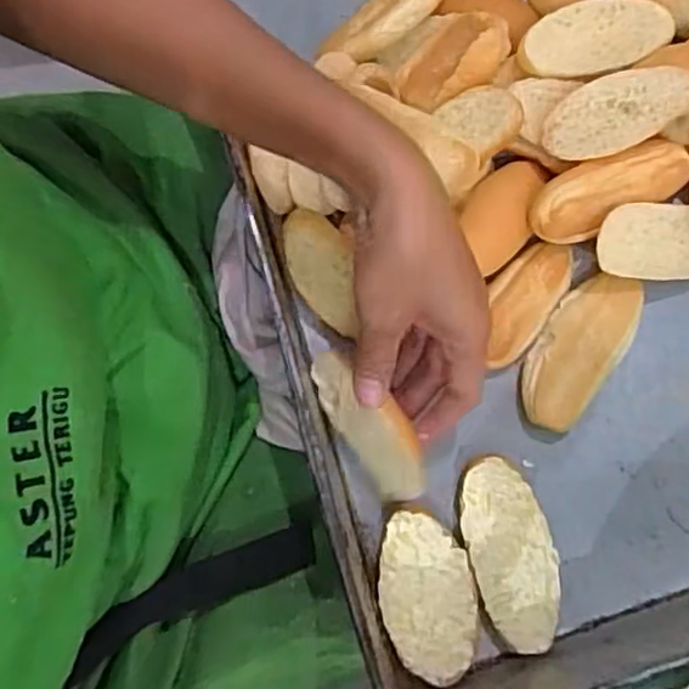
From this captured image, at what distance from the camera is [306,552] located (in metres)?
0.426

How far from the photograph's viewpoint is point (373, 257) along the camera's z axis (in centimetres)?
31.0

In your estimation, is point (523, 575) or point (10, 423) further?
point (523, 575)

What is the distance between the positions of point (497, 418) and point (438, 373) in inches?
2.23

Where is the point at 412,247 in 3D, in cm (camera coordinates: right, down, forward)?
(3.1, -4.2, 30.4)

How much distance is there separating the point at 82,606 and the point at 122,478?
0.276ft

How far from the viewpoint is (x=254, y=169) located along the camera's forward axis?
1.342 feet

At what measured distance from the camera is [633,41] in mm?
382

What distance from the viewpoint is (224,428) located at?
43.0cm

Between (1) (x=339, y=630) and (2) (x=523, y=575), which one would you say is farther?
(1) (x=339, y=630)

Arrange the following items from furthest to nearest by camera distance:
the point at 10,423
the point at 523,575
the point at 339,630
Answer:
the point at 339,630 > the point at 523,575 > the point at 10,423

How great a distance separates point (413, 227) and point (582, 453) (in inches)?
7.03

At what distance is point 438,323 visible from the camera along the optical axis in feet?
1.068

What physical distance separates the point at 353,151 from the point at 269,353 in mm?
147

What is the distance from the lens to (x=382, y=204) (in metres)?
0.298

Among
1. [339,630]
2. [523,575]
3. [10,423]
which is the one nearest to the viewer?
[10,423]

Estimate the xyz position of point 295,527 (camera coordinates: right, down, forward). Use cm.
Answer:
(-2.2, 9.8, 42.6)

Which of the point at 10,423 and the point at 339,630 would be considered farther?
the point at 339,630

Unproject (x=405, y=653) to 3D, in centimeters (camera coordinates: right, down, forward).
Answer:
(3.4, 14.8, 37.7)

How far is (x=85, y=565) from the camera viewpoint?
271mm

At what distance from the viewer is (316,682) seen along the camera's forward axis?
0.471m

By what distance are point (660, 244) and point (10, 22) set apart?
1.071 ft

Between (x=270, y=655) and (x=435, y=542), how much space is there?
0.120 m
